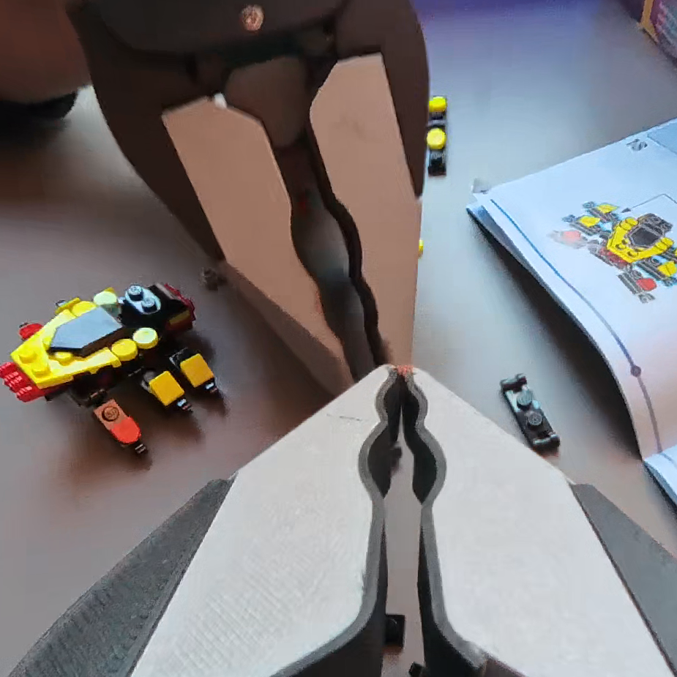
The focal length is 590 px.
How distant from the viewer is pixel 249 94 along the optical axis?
0.659 ft

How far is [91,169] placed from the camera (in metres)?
0.319

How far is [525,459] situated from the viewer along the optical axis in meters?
0.097

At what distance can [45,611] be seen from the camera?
187mm

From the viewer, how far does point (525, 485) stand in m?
0.090

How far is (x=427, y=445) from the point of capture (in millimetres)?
102

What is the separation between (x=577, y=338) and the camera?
20.0 centimetres

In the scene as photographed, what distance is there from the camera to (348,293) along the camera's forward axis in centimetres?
23.6

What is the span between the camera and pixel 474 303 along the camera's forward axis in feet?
0.720
